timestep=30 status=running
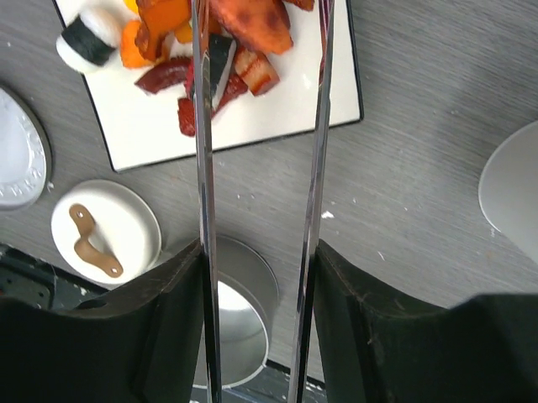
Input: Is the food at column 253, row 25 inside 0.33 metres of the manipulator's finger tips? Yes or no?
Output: Yes.
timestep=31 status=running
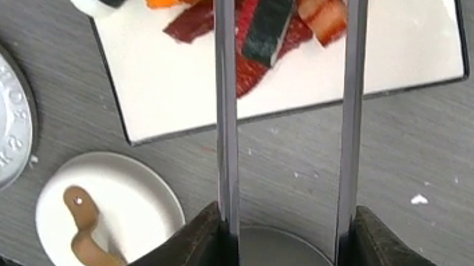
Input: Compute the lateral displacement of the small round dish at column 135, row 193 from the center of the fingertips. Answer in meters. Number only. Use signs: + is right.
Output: -0.106
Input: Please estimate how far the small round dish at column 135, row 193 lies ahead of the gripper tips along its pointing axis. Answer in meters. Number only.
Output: 0.125
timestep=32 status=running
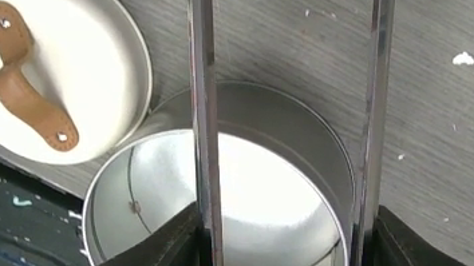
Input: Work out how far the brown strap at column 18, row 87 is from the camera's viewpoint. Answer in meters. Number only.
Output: 0.256
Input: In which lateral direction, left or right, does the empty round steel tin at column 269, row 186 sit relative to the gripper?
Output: left
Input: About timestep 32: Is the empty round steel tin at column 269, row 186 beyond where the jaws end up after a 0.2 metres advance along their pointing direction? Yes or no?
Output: No.
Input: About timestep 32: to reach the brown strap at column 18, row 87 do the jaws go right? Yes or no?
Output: No.
